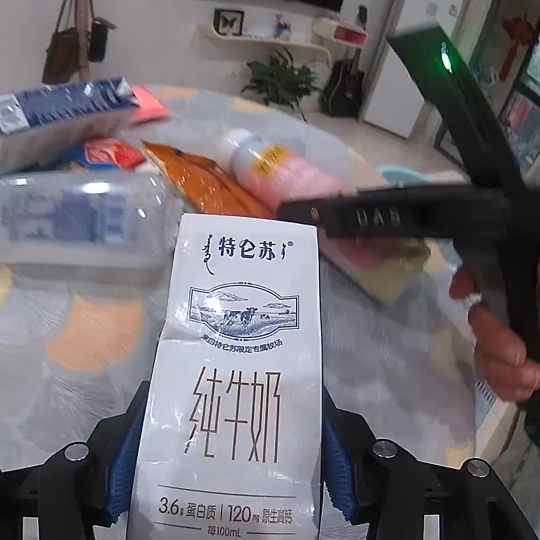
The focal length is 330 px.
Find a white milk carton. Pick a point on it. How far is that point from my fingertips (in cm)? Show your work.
Where the fingertips would meet: at (232, 391), depth ≈ 13.1 cm
White milk carton: at (225, 500), depth ≈ 8.1 cm
Ahead = object depth - fingertip depth = 8.1 - 13.1 = -5.0 cm
Right of the fingertips ≈ -0.2 cm
Down from the fingertips ≈ 2.0 cm
Total distance = √(ahead² + right² + down²) = √((-5.0)² + (-0.2)² + 2.0²) = 5.4 cm
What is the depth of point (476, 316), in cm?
14.4
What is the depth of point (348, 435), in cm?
8.4
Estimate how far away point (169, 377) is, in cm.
10.1
